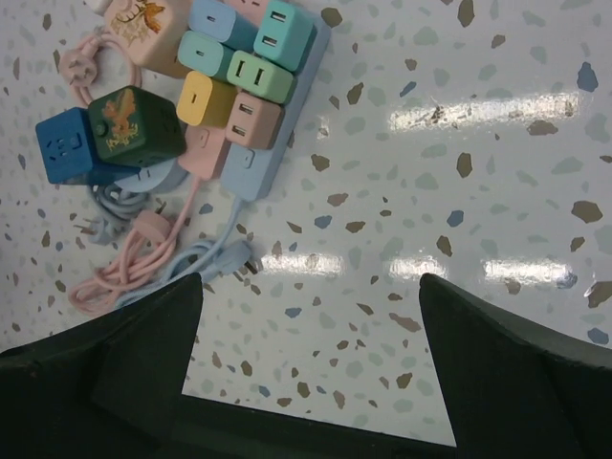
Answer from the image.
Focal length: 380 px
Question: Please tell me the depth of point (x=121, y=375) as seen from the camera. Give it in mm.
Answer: 87

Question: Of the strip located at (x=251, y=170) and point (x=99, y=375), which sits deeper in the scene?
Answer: strip located at (x=251, y=170)

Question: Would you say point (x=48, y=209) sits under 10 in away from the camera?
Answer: no

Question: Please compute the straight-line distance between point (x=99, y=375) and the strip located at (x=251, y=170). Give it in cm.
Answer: 29.2

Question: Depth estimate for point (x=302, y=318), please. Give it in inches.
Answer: 15.5

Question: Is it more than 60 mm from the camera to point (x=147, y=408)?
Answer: yes

